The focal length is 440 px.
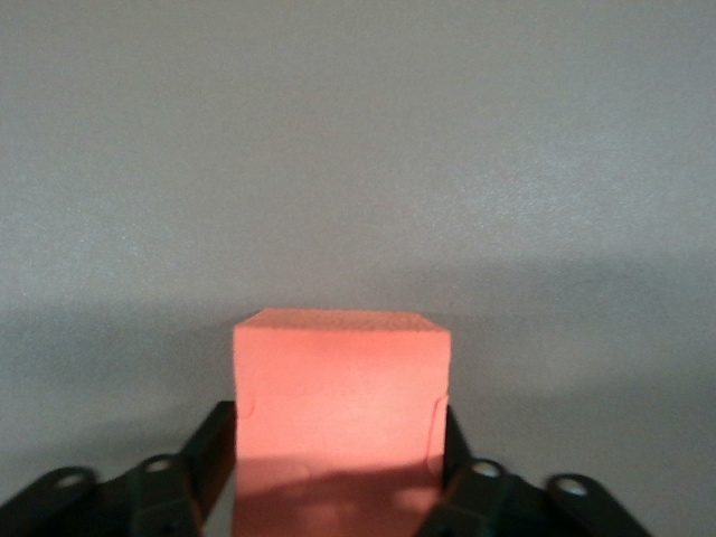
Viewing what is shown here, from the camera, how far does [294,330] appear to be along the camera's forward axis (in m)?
0.111

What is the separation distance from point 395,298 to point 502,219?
5.4cm

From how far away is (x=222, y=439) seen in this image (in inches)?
5.47

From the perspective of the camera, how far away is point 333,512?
0.113m

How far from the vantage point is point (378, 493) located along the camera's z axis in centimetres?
11.3

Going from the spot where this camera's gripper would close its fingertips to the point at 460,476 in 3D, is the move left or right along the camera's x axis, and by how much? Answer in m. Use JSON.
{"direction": "right", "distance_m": 0.036}

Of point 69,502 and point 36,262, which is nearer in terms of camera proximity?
point 69,502

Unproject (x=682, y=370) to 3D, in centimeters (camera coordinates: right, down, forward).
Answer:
(13.3, 4.0, 17.7)

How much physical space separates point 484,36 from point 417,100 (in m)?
0.038

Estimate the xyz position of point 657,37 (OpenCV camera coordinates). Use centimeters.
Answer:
(12.1, -9.7, 17.6)

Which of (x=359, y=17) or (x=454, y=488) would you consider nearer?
(x=454, y=488)

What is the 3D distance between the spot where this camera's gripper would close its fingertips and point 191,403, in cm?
5.7

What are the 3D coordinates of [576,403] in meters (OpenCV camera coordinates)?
(0.088, 0.053, 0.175)

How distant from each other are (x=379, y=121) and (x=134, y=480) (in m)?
0.144

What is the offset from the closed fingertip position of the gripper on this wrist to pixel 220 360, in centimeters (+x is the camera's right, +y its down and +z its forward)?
(-4.5, -2.8, 0.5)

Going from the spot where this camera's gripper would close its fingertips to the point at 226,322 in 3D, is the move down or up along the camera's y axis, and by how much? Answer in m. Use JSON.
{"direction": "up", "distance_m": 0.043}

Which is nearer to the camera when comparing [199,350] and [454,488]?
[454,488]

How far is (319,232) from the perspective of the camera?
17.1 cm

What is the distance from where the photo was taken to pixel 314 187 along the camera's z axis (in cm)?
17.1

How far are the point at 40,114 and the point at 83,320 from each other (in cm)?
8.1

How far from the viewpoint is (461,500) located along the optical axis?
0.312ft

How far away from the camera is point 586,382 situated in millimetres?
175

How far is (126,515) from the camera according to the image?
101 mm

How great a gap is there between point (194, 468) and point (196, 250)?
3.26 inches
